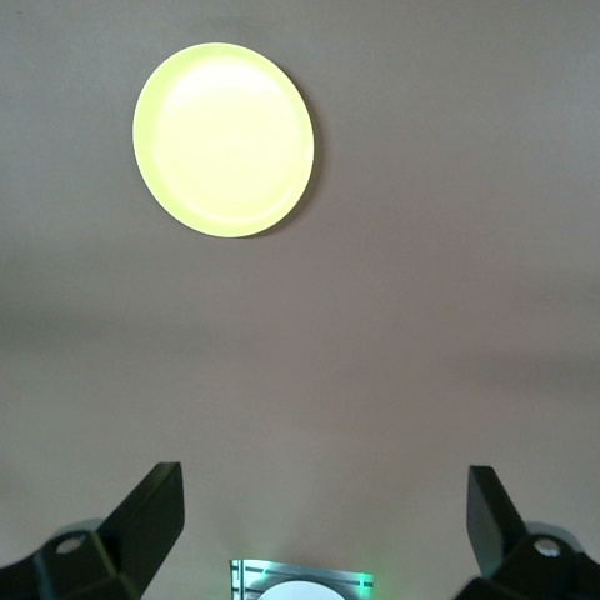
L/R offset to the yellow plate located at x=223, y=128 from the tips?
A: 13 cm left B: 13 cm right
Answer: A: 13 cm left
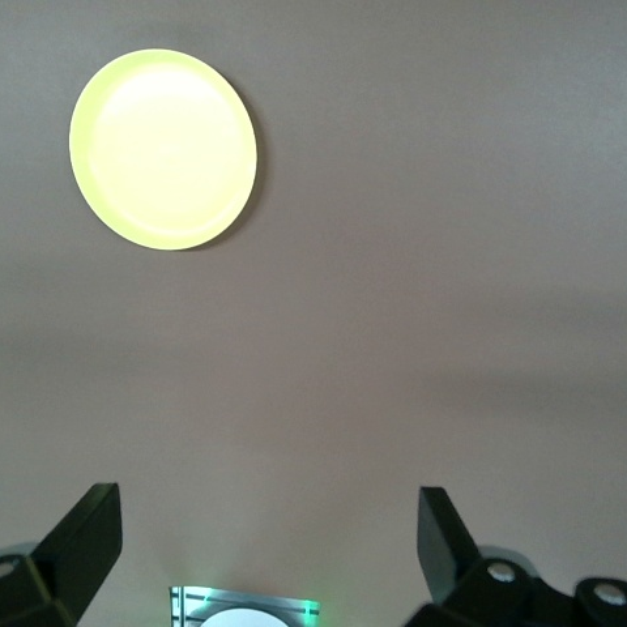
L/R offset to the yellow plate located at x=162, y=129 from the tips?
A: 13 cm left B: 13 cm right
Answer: A: 13 cm left
